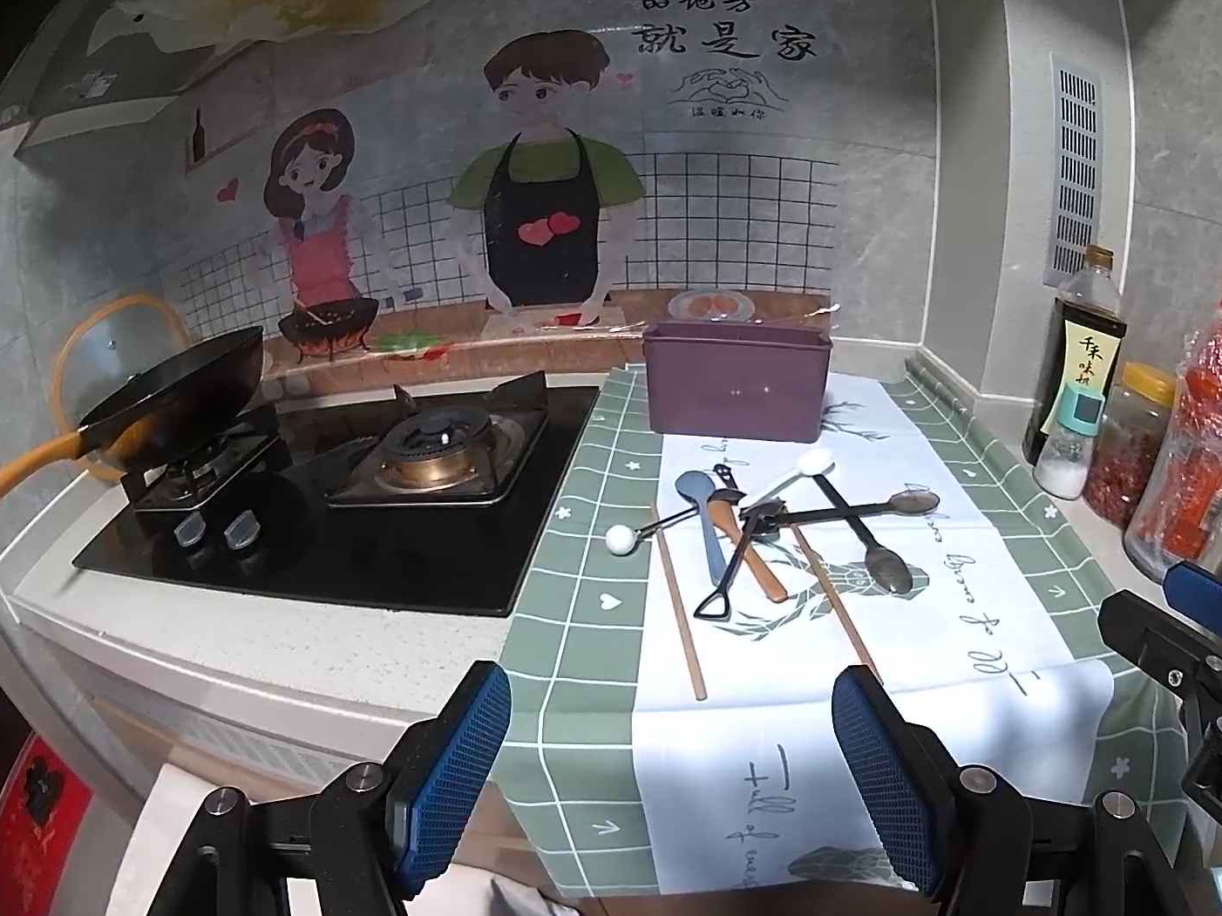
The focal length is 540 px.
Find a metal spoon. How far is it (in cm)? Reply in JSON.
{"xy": [886, 567], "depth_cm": 37.6}
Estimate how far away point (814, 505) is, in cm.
45.0
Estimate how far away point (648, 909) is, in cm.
55.4
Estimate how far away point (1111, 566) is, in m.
0.364
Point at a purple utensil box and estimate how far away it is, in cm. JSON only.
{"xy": [717, 378], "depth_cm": 52.3}
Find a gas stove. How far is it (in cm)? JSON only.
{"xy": [403, 500], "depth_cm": 45.3}
